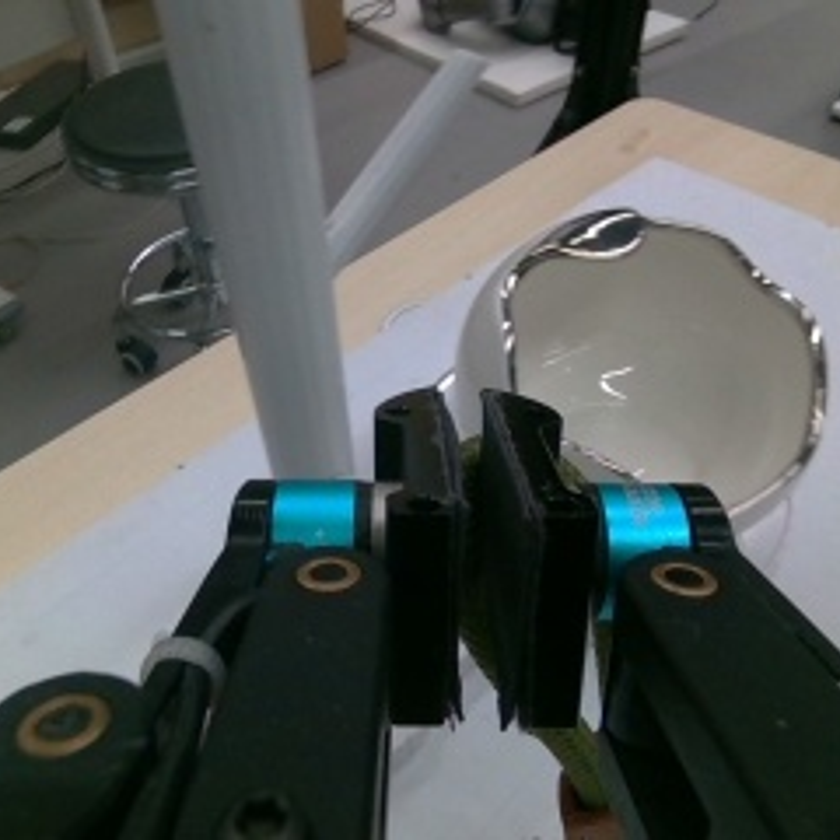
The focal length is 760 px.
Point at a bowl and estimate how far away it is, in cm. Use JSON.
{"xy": [631, 323], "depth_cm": 31.7}
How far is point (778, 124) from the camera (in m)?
1.895
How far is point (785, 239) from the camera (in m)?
0.464
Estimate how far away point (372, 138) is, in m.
1.895
